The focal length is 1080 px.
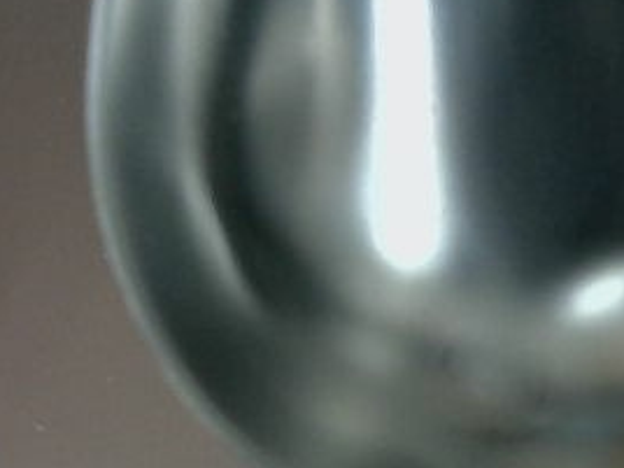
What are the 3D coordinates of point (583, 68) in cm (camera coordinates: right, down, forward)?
(3.5, -2.1, 13.6)

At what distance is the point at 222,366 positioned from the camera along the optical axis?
14.1cm

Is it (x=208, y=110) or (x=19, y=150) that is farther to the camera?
(x=19, y=150)

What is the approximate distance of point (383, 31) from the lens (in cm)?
13.8

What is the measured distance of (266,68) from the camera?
0.459 ft

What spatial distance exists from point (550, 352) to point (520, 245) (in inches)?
0.56

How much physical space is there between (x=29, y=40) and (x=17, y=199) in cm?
4.3

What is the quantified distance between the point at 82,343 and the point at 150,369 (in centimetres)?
2.0

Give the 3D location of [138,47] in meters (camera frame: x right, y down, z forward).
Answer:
(-0.024, -0.026, 0.159)

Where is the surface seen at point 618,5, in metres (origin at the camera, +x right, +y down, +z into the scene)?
(0.039, -0.030, 0.137)

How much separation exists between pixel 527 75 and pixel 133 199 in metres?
0.056

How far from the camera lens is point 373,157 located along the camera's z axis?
0.453ft

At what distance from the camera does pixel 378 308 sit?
13.5 cm

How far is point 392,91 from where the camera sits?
0.454 ft

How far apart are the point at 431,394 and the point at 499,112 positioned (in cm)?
3.7

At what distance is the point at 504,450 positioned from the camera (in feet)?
0.408

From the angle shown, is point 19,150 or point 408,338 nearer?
point 408,338

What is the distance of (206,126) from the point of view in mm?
142

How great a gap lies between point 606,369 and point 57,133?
0.194 m

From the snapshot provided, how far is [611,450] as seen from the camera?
125mm
